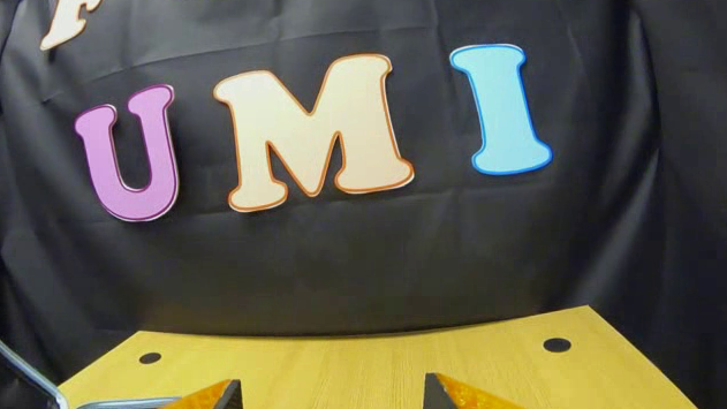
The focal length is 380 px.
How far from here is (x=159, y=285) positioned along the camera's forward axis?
0.708 meters

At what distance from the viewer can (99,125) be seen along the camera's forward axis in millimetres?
666

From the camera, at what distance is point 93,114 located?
2.187 feet

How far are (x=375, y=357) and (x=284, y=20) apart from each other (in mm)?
815

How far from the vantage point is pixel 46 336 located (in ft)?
2.378

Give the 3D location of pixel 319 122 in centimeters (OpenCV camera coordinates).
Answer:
(-8.3, -18.2, 70.5)

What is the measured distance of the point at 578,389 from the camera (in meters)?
0.448

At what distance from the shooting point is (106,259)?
70.1 cm

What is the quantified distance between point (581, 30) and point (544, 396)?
87.4 cm

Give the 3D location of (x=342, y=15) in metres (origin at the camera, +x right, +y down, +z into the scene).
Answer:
(-0.036, -0.478, 0.729)

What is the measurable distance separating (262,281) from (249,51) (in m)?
0.550

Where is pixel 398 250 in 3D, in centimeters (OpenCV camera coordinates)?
(6.7, 9.9, 70.2)

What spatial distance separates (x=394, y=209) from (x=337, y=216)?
0.358ft

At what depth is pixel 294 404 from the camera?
0.503 metres

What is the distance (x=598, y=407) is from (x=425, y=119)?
0.662m

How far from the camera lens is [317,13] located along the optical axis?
0.723 metres

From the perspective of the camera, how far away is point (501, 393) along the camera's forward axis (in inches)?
19.27

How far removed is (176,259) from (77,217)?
30.5 centimetres
